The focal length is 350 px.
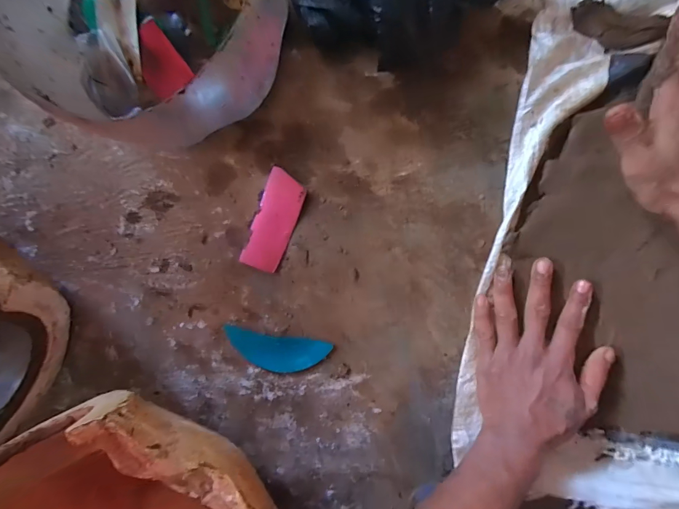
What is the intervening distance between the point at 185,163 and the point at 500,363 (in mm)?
398

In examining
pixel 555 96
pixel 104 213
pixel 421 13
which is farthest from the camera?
pixel 104 213

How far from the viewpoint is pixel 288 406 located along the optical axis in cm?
41.4

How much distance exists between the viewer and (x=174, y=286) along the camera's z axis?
0.409m

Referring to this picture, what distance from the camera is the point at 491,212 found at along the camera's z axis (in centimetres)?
37.6

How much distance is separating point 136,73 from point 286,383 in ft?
1.203

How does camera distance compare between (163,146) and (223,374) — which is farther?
(223,374)

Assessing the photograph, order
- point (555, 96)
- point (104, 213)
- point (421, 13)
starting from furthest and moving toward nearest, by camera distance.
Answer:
point (104, 213), point (555, 96), point (421, 13)

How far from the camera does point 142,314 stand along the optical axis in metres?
0.413

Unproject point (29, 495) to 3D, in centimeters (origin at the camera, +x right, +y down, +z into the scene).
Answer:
(-27.8, 21.6, 31.8)

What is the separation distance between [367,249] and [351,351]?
0.383ft

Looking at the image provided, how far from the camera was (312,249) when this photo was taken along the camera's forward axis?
39.3cm

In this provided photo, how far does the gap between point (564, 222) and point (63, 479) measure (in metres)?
0.557

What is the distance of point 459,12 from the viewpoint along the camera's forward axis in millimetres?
304

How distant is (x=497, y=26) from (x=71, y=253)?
20.39 inches

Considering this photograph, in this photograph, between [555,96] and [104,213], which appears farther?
[104,213]

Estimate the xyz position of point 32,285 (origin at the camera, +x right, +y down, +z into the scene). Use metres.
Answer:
(-0.266, 0.027, 0.307)

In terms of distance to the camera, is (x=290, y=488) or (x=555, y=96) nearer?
(x=555, y=96)

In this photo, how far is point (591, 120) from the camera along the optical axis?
1.131 feet

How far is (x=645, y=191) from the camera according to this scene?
327 millimetres

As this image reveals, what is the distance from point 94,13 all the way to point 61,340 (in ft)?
1.104

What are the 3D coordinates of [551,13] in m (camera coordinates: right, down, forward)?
(0.204, -0.232, 0.341)

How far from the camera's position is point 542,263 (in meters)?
0.363
